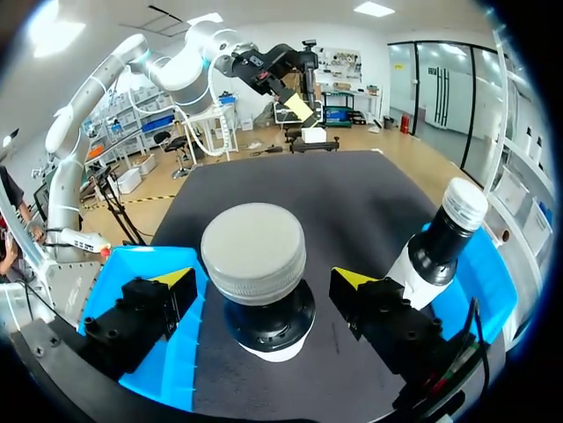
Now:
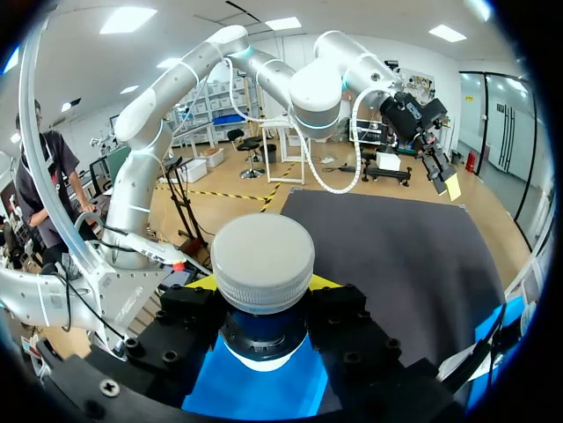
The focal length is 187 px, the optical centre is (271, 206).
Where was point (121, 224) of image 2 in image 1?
[57, 223]
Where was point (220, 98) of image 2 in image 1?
[146, 104]
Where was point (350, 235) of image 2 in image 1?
[239, 190]
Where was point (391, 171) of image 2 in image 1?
[317, 143]
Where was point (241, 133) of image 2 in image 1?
[167, 135]
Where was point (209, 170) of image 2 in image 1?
[143, 178]
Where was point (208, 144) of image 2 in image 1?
[139, 152]
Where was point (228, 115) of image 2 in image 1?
[156, 120]
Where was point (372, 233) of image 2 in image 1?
[261, 184]
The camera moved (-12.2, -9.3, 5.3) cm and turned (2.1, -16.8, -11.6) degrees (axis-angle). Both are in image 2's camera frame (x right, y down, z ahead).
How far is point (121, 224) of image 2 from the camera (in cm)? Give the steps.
Match in image 1: (57, 223)
Lens distortion: too large to triangulate
Depth by eye ≈ 33.8 cm
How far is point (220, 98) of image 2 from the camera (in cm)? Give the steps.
Match in image 1: (146, 104)
Lens distortion: too large to triangulate
Depth by eye ≈ 369.3 cm
